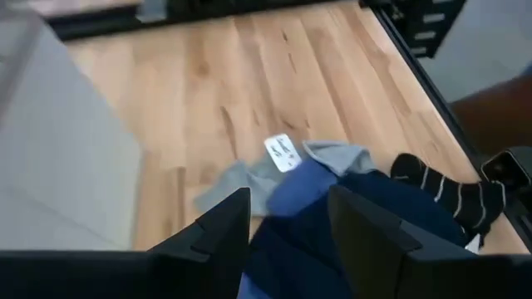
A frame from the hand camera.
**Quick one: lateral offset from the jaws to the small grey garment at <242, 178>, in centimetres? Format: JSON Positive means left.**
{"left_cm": 4.1}

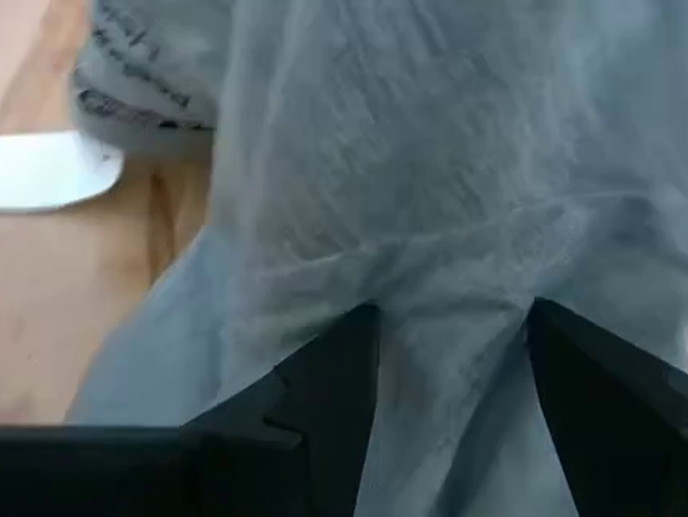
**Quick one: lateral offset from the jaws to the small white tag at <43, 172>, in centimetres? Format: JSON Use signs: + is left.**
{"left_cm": 14.6}

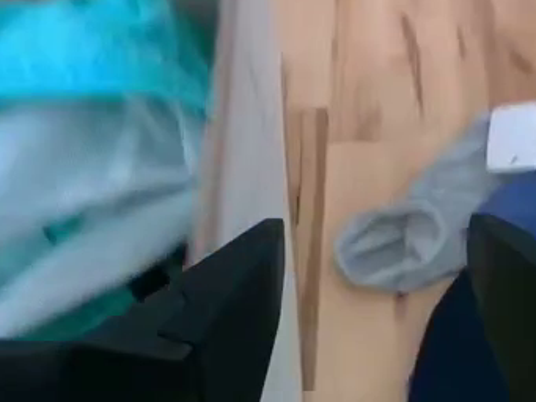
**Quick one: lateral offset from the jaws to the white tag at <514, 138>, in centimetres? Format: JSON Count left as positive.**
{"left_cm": -10.6}

